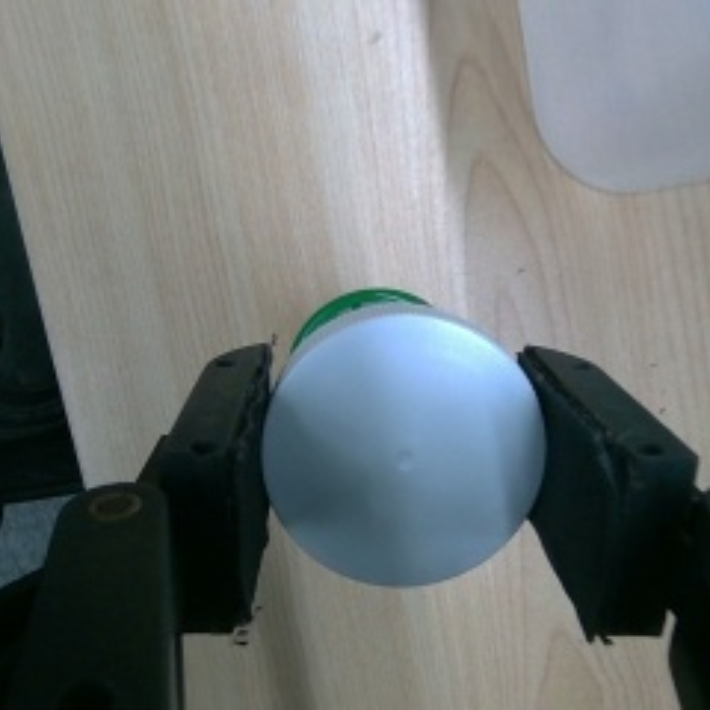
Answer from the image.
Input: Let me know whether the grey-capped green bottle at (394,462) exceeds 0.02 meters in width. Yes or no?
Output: Yes
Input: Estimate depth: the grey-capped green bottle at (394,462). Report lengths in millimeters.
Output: 87
